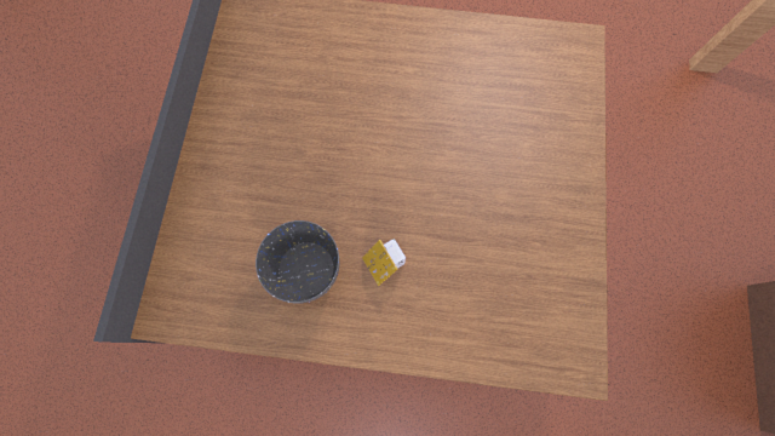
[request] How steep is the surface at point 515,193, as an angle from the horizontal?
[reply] 0 deg
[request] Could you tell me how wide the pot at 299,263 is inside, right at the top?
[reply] 19 cm
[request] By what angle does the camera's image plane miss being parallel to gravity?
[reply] 74 deg
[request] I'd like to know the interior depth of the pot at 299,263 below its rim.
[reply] 12 cm
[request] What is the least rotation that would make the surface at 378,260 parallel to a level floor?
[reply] 59 deg
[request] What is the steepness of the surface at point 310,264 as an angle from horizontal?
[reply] 0 deg
